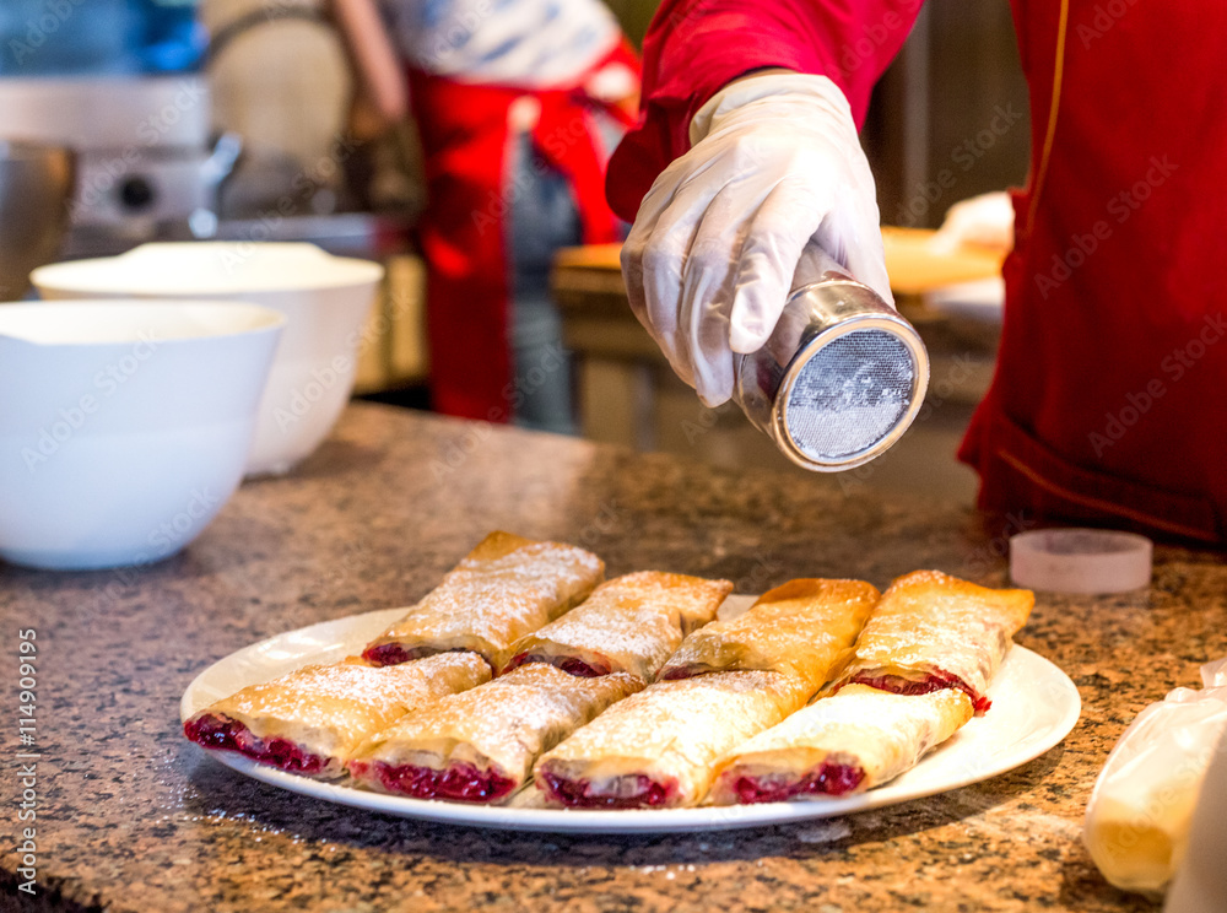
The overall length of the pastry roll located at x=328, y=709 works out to 117 mm.
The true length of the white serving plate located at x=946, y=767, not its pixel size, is 340 mm.
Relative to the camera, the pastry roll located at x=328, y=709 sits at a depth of 793 mm.
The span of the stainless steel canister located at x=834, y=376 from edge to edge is 73 mm.
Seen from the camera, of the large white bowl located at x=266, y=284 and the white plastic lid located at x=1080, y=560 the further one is the large white bowl.
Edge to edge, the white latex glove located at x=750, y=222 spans 115 mm.
